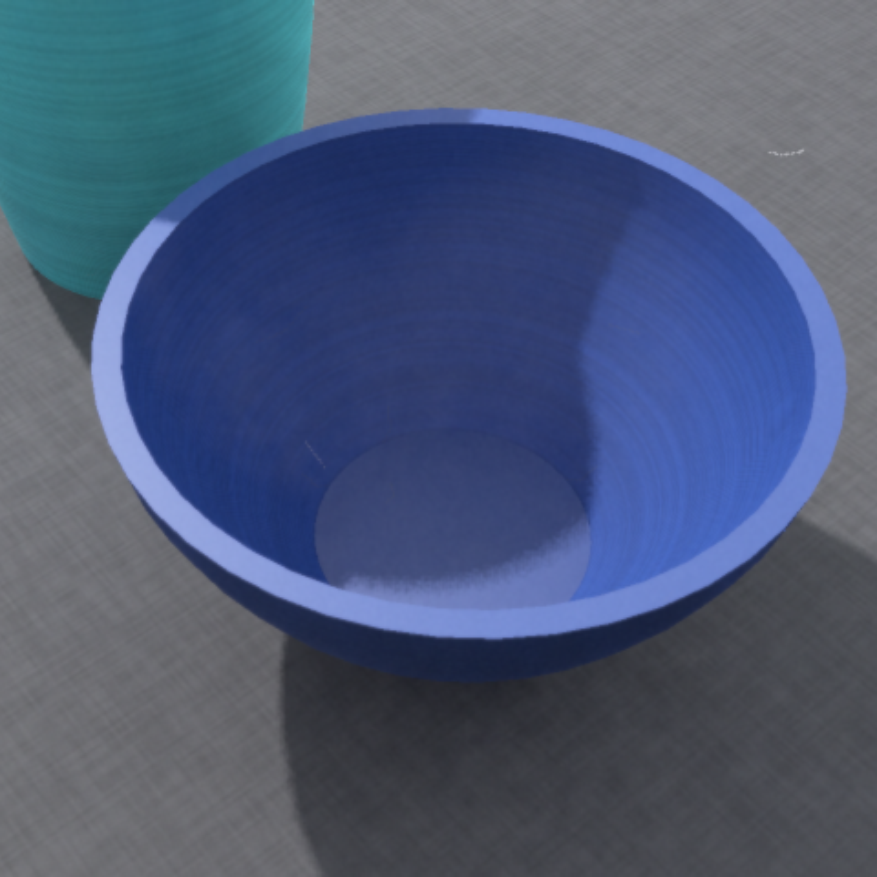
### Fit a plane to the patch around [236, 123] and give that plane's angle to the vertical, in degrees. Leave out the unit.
6

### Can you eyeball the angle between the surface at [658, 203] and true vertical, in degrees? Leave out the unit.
12

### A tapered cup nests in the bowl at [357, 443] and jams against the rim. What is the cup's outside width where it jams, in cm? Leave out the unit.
11.0

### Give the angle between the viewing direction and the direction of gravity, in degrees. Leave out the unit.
42

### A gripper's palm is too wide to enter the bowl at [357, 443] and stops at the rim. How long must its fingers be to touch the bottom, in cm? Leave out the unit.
5.2

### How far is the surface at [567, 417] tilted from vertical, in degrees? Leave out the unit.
39

